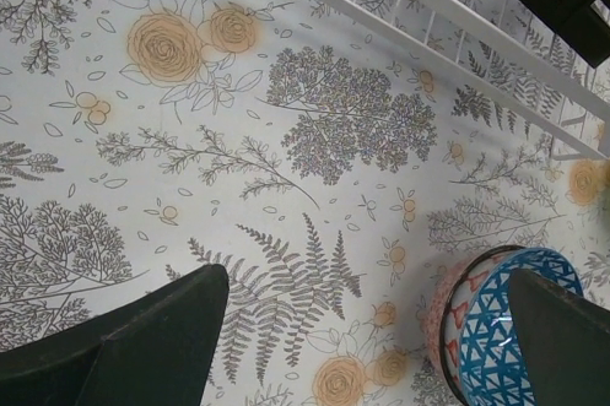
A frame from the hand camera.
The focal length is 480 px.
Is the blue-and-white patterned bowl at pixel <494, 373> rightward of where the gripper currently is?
yep
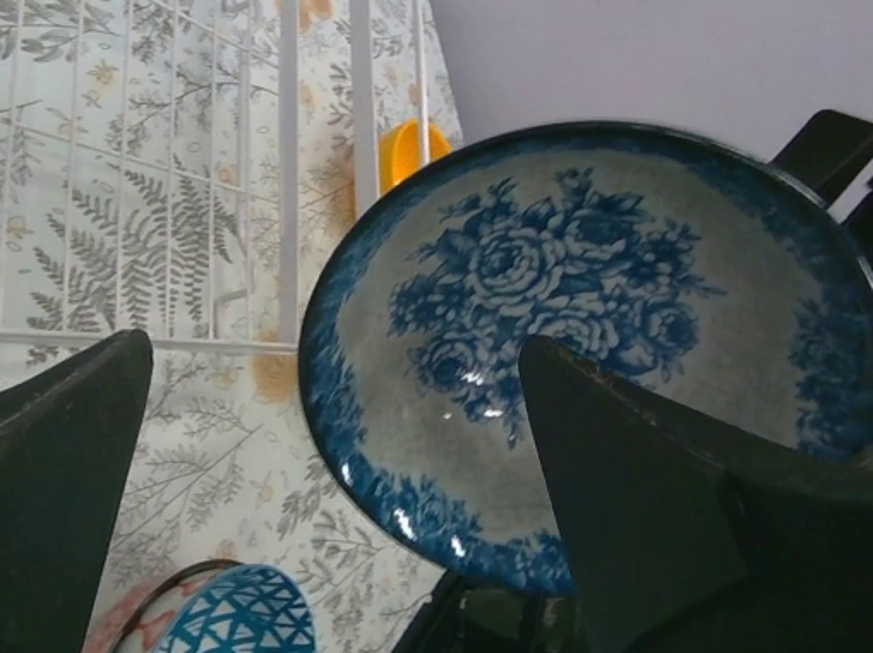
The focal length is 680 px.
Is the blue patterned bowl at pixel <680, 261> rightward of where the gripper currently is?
yep
